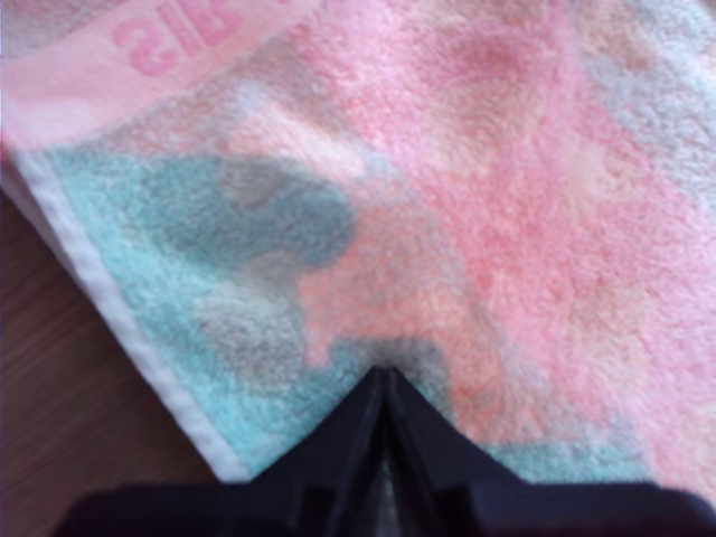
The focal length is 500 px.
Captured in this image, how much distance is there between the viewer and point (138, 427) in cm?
12.4

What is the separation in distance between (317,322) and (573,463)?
2.90 inches

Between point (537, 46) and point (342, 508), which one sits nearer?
point (342, 508)

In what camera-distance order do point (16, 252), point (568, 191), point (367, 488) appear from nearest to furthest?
point (367, 488)
point (16, 252)
point (568, 191)

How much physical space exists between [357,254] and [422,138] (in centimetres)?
4.0

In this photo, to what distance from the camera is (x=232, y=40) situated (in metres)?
0.137

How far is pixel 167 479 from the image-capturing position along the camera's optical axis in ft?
0.402

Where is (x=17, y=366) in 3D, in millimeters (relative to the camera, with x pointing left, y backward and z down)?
(83, -121, 22)

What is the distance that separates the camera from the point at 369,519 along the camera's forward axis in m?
0.108

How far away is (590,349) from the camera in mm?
136

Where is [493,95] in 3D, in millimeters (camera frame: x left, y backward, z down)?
(-38, -149, -53)

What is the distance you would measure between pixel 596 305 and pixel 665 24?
94 millimetres

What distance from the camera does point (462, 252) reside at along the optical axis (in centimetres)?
13.5

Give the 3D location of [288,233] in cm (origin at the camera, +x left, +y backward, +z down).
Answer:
(2.0, -13.0, -1.1)

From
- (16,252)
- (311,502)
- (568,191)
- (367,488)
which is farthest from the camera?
(568,191)

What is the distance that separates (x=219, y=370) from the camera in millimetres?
122

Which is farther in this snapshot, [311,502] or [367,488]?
[367,488]

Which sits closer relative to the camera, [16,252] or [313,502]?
[313,502]

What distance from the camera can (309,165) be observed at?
133mm

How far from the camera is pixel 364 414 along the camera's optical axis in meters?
0.104

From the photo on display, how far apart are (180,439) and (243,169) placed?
0.228ft

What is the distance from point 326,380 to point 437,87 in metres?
0.089

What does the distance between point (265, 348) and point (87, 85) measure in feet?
0.268
